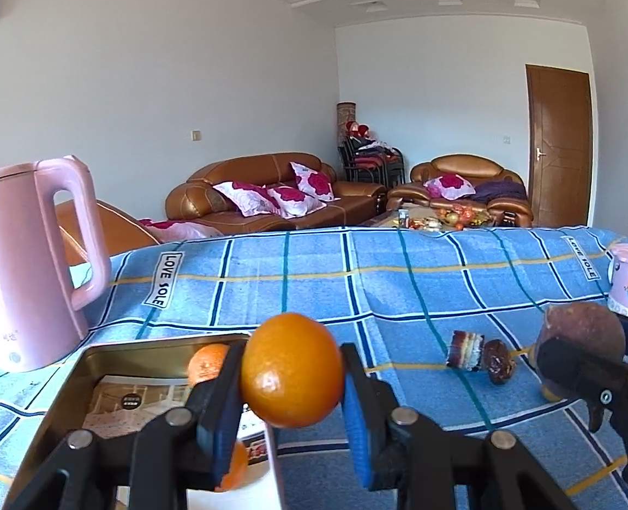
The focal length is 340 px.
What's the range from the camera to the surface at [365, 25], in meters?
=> 3.841m
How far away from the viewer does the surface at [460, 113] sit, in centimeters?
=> 362.1cm
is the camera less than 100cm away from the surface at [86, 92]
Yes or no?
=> no
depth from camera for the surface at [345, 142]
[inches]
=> 157.2in
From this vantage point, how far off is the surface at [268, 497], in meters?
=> 0.153m
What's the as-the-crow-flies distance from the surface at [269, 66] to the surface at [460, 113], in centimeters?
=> 234.5cm
